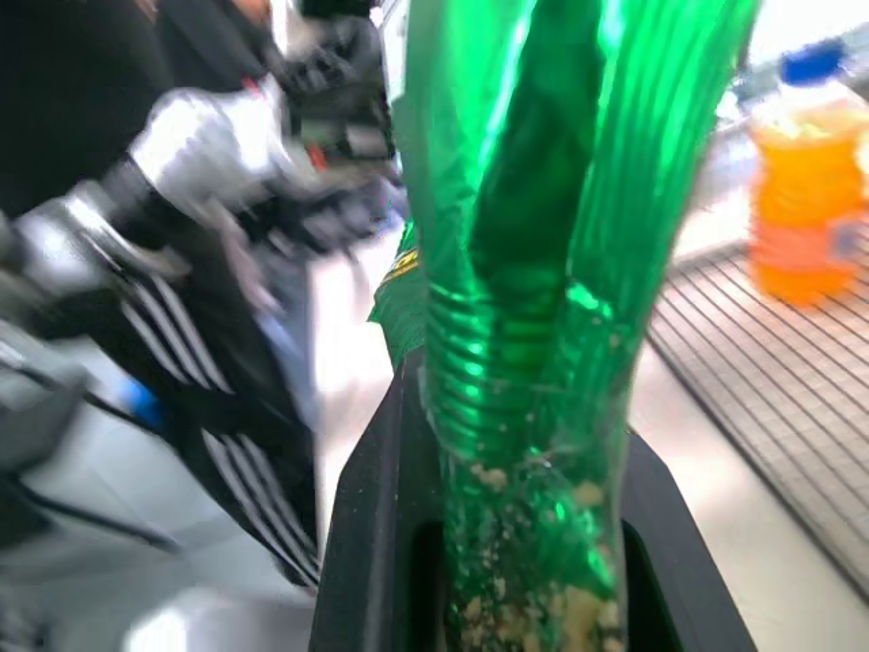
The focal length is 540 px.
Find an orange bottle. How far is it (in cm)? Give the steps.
Position in the image: (807, 193)
Edge pixels: (806, 306), (812, 47)
Size in pixels = √((812 - 806)² + (306 - 47)²) = 259 px
Actual size ≈ 15.8 cm
Depth = focal length · actual size / size in pixels = 540 · 15.8 / 259 = 32.9 cm
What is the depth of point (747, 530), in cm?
24.8
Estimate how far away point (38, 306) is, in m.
0.336
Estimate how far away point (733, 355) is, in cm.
34.1
